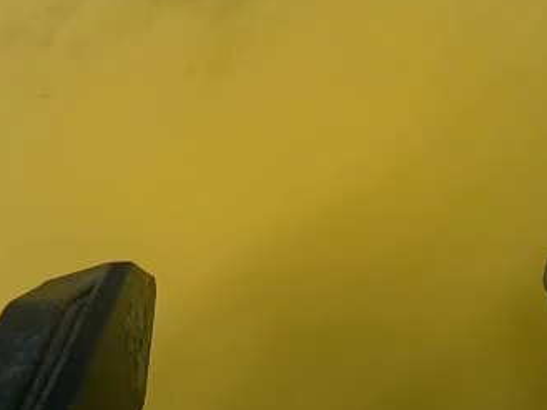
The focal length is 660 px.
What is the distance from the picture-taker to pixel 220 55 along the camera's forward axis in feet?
0.550

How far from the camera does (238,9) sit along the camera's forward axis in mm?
172

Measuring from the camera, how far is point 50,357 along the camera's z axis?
6.7cm

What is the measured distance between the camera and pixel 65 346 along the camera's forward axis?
68 millimetres
